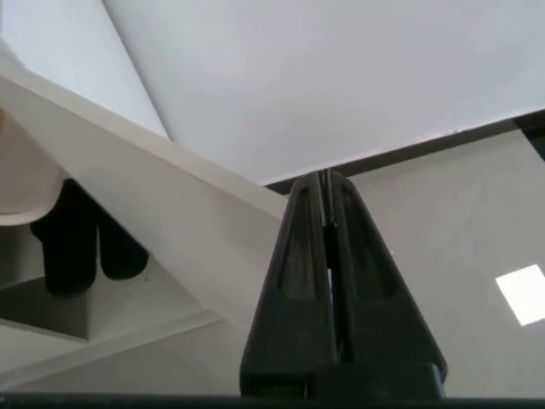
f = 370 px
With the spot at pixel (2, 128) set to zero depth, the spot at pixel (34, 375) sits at 44.3 centimetres.
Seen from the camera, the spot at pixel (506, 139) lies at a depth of 100.7 centimetres.
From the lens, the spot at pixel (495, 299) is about 86.2 centimetres away.
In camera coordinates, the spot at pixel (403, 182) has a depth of 98.0 centimetres.
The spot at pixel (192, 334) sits 89.1 centimetres from the camera.
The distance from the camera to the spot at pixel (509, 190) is 95.3 centimetres.
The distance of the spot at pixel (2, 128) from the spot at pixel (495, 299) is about 100.0 centimetres.
